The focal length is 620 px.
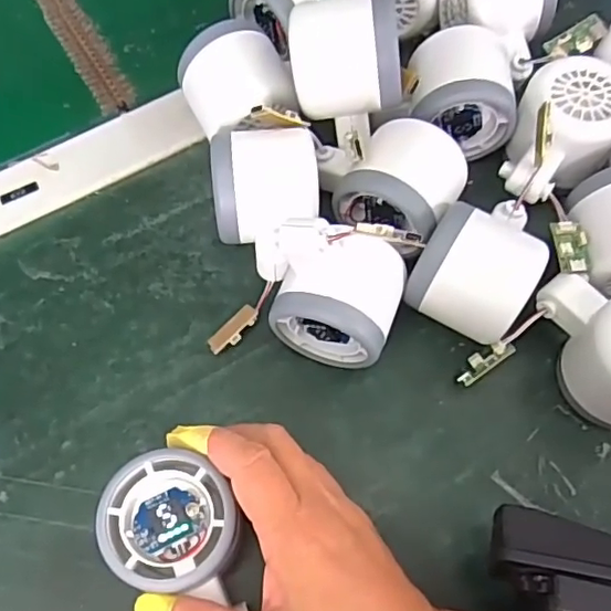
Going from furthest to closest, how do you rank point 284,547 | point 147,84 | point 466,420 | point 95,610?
point 147,84
point 466,420
point 95,610
point 284,547

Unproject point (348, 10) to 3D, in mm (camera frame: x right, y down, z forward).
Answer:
(21, -145, 323)

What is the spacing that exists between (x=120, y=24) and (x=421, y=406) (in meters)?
0.326

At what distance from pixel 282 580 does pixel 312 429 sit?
97mm

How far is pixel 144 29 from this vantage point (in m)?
0.436

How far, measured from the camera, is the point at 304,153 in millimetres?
331

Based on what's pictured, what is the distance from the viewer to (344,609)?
0.730ft

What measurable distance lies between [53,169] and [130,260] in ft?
0.262

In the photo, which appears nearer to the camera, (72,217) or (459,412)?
(459,412)

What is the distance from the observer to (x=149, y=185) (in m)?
0.382

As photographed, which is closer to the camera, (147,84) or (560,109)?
(560,109)

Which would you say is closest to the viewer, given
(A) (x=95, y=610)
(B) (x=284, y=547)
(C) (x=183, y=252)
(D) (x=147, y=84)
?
(B) (x=284, y=547)

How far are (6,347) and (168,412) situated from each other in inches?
3.90

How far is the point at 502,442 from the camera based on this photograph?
321mm

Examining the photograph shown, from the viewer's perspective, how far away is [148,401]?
1.066ft

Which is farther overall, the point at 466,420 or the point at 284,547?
the point at 466,420

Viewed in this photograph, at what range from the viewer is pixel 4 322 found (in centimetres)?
34.1

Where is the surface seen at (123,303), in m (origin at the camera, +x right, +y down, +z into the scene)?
(-0.104, -0.001, 0.350)

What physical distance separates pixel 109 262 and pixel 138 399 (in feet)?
0.283

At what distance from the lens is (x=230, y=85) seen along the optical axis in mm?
346

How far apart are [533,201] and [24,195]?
295mm

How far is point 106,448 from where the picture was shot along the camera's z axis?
315mm

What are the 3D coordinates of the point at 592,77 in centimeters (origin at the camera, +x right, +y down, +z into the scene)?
(15.5, -12.2, 35.5)
